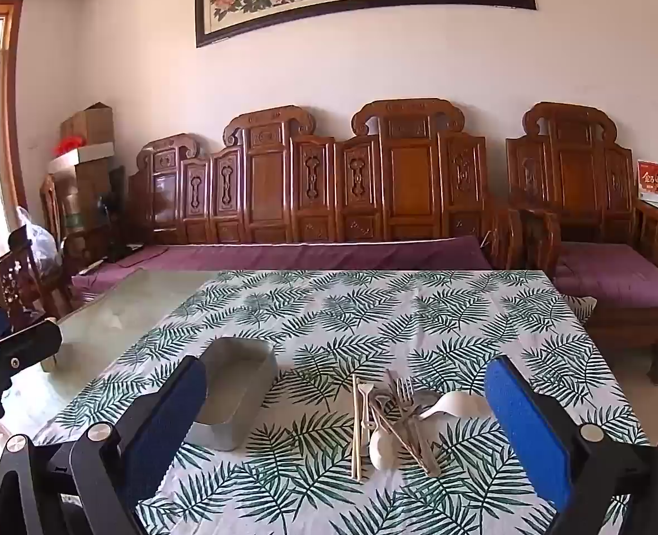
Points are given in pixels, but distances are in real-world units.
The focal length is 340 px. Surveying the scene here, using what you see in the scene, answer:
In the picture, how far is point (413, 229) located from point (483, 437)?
1205 mm

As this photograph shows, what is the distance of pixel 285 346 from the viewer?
0.65 metres

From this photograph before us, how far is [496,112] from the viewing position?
132.9 centimetres

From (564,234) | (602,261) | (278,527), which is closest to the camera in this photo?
(278,527)

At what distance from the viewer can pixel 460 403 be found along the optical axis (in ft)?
1.39

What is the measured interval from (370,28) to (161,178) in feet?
4.80

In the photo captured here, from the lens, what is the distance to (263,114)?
1611mm

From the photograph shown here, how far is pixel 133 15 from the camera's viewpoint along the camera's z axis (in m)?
1.59

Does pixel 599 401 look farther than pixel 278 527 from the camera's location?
Yes

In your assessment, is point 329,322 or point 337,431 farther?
point 329,322

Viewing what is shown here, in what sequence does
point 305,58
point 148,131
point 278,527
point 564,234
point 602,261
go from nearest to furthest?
point 278,527
point 602,261
point 564,234
point 305,58
point 148,131

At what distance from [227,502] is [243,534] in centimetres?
5.4

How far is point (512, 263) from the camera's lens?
0.92 metres

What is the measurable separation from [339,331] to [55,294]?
1870mm

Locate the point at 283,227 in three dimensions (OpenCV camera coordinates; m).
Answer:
(-0.227, -0.195, 1.687)

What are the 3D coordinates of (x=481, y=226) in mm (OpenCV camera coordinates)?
(680, -184, 1414)

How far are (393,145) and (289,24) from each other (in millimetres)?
854

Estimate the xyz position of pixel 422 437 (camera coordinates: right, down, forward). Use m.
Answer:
(0.121, 0.225, 0.403)

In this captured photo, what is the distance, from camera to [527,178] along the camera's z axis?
1326mm

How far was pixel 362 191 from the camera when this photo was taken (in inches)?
61.03

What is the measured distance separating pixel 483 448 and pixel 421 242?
3.766ft

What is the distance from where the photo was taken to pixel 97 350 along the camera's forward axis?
664 mm

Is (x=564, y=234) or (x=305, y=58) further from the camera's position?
(x=305, y=58)
